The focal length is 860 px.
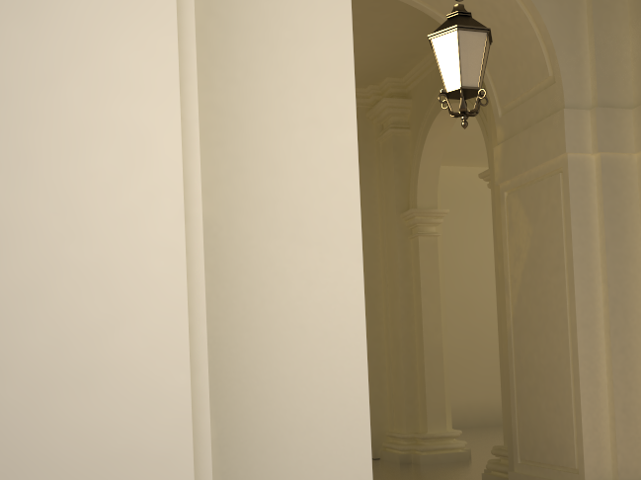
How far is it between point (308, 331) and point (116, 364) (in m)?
0.72

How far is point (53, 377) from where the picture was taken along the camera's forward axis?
81.7 inches

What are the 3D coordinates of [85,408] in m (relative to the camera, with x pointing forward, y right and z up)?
(2.08, -0.56, -0.41)

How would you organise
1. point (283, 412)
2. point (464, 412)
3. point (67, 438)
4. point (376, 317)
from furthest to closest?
1. point (464, 412)
2. point (376, 317)
3. point (283, 412)
4. point (67, 438)

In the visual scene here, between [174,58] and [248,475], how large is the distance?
1196mm

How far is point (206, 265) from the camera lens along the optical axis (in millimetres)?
2616

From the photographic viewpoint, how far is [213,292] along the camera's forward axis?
261 cm

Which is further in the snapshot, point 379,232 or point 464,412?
point 464,412

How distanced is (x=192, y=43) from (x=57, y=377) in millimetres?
917

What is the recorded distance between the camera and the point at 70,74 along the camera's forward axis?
2.20 metres

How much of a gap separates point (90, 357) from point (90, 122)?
57 cm

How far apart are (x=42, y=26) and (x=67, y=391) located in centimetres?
88

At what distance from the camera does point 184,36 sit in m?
2.33

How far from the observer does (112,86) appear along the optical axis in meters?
2.22

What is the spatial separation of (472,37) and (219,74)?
150 inches

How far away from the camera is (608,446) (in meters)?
7.89

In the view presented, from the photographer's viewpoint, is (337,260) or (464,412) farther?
(464,412)

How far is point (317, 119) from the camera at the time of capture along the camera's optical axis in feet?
9.13

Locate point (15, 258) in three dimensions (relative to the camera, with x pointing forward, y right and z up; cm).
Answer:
(210, -72, -5)

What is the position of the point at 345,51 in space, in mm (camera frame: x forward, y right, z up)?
(2843, 82, 594)

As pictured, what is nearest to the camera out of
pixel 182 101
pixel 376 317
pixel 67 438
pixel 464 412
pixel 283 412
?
pixel 67 438

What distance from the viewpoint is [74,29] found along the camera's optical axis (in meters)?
2.22

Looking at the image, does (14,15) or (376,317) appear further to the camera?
(376,317)
